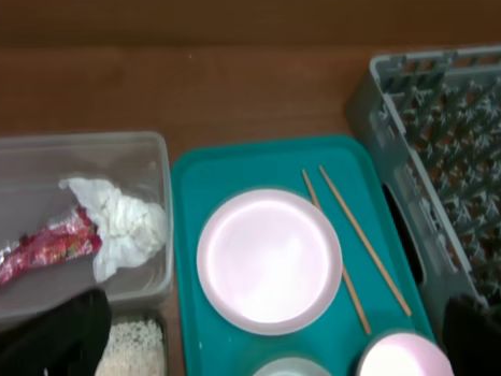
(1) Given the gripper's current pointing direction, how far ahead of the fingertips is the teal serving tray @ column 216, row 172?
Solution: 39.1 centimeters
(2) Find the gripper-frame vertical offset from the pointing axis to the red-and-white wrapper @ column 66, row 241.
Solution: Down by 16.9 centimeters
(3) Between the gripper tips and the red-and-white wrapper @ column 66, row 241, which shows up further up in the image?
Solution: The red-and-white wrapper @ column 66, row 241
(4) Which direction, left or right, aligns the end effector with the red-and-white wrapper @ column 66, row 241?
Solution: Left
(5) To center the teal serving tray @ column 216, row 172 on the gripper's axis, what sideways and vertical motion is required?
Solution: Left by 9.0 centimeters, then down by 13.6 centimeters
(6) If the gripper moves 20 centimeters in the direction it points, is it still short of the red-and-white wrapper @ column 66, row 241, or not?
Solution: Yep
